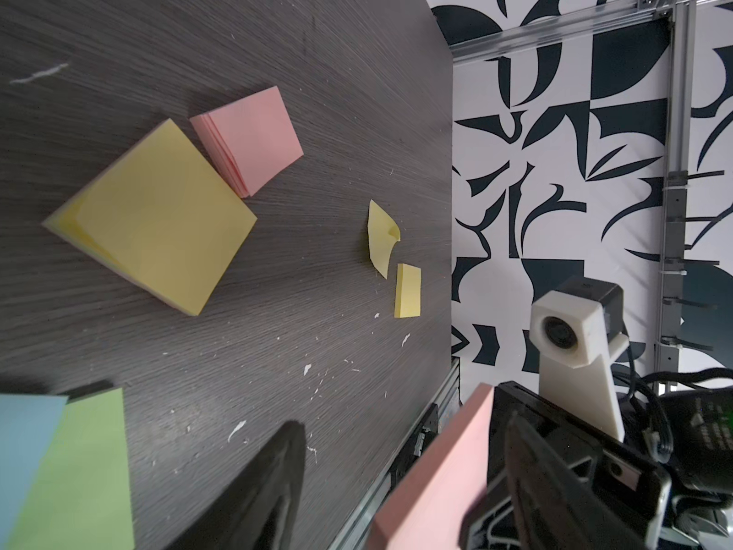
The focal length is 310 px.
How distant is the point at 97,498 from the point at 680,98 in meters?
0.918

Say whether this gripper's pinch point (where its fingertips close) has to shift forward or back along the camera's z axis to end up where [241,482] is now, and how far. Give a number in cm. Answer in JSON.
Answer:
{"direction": "back", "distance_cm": 2.2}

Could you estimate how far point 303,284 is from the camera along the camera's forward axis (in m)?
0.288

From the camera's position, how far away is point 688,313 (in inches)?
21.74

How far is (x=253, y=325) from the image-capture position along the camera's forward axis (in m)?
0.243

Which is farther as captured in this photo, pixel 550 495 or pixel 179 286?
pixel 179 286

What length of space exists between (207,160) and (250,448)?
19.6 centimetres

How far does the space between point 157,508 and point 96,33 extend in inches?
9.25

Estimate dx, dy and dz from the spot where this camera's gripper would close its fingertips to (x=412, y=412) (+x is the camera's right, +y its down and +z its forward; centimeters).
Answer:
(7.3, 17.7, 44.2)

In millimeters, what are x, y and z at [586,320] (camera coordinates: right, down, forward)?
(110, 21, 142)

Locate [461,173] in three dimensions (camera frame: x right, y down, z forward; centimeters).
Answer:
(25.0, -24.9, 76.8)

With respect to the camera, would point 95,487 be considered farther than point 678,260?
No

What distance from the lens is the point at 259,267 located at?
0.802 feet

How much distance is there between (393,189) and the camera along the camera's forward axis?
0.440 metres

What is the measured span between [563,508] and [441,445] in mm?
51

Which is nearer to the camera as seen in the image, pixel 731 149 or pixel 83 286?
pixel 83 286

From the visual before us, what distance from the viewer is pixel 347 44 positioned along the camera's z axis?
12.93 inches

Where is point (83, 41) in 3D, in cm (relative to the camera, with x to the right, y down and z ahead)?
(-12.9, -10.1, 15.3)

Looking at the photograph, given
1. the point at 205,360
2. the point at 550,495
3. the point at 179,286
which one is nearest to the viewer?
the point at 550,495

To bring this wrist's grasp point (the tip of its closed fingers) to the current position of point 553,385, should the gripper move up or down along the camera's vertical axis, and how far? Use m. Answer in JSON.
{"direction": "down", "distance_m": 0.019}

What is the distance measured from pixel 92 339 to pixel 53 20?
0.133 metres

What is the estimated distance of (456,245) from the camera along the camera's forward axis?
0.793 metres

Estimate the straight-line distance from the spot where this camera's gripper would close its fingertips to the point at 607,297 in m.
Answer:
0.131

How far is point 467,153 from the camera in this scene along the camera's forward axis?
75.7cm

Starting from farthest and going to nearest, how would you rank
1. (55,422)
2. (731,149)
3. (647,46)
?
(647,46)
(731,149)
(55,422)

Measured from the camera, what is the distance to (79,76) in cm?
15.3

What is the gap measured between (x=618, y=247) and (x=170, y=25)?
0.791 m
